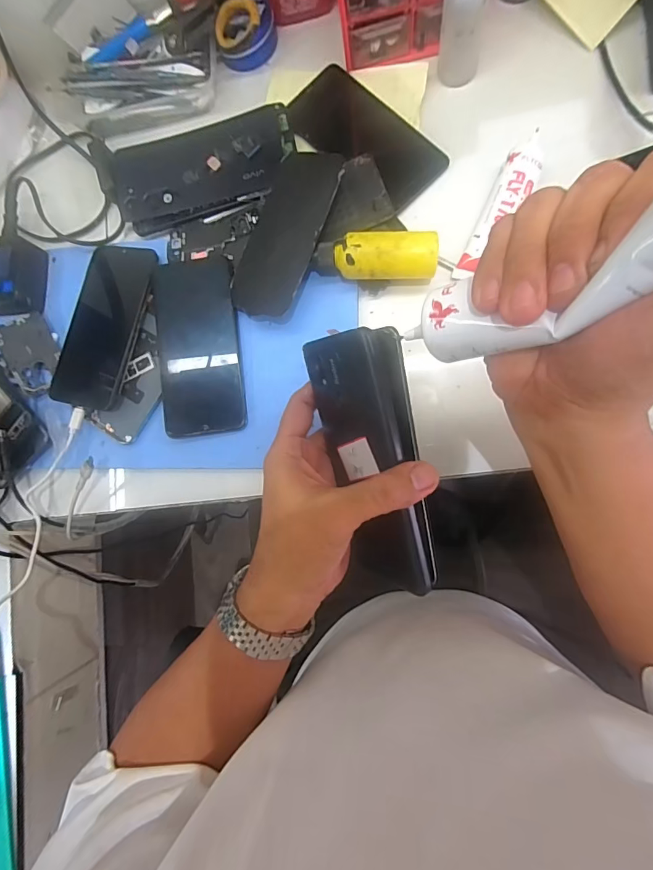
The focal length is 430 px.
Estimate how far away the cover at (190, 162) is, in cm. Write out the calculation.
Edge pixels: (114, 197), (295, 143)
Physical size parallel to the image plane ≈ 17.8 cm
Apparent size = √((295 − 114)² + (197 − 143)²) = 189 px
Depth = focal length × physical size ÷ apparent size = 430 × 17.8 ÷ 189 = 40.5 cm
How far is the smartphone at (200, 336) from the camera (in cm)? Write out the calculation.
Edge pixels: (189, 260), (208, 435)
Physical size parallel to the image plane ≈ 15.6 cm
Apparent size = √((208 − 189)² + (435 − 260)²) = 176 px
Depth = focal length × physical size ÷ apparent size = 430 × 15.6 ÷ 176 = 38.1 cm
